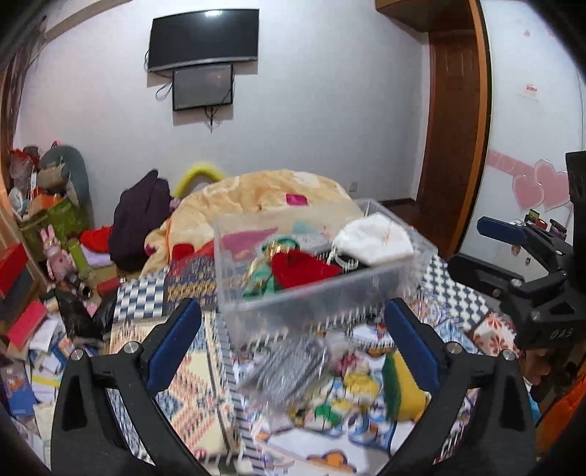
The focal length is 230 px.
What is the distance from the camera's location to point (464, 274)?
10.6 cm

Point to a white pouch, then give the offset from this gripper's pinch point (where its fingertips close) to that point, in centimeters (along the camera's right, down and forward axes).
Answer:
[374, 240], offset (10.1, -3.0, 13.9)

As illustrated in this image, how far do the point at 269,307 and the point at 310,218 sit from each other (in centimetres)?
18.7

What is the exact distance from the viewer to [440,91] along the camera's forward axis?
1.52 m

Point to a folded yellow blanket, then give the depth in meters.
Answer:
(271,194), 0.822 meters

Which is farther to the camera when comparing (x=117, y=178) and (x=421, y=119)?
(x=421, y=119)

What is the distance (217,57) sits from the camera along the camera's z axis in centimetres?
102.8

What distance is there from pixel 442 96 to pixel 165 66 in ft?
7.76

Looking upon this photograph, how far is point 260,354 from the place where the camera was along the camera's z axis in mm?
210

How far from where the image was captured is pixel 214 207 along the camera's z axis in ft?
2.53

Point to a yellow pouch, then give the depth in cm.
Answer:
(403,385), 14.3 cm

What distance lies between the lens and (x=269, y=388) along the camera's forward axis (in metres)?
0.16

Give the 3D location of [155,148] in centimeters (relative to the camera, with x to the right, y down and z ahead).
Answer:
(-93.3, -59.3, 123.3)

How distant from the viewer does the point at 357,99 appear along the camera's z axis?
5.137 ft

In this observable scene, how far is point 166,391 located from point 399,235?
313 mm

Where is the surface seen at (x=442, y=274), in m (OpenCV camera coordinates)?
(0.246, 0.062, 0.309)

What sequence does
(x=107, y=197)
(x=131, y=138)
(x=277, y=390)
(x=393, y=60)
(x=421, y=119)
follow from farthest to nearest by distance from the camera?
(x=421, y=119) > (x=393, y=60) > (x=107, y=197) > (x=131, y=138) > (x=277, y=390)

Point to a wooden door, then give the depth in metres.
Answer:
(454,121), 1.499 metres

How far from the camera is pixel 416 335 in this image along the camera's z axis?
0.240ft

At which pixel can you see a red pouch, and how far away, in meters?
[304,269], 0.249 meters

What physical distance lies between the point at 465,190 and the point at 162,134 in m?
2.48

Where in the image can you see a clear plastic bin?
(315,297)

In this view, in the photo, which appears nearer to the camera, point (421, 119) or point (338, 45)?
point (338, 45)
